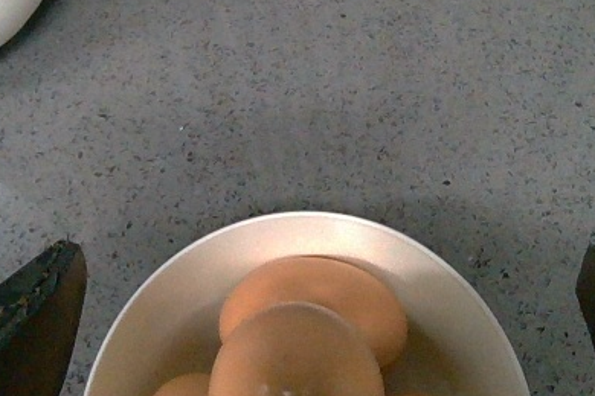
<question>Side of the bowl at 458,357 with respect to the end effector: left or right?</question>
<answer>From what I can see, right.</answer>
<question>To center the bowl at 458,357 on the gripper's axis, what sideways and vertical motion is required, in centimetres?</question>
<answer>The gripper should go 4.5 centimetres right and 7.5 centimetres down.</answer>
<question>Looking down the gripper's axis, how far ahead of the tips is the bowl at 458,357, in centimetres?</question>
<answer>That'd be 4.1 centimetres.</answer>
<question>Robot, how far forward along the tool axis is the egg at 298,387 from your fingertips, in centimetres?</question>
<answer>0.9 centimetres or so.</answer>
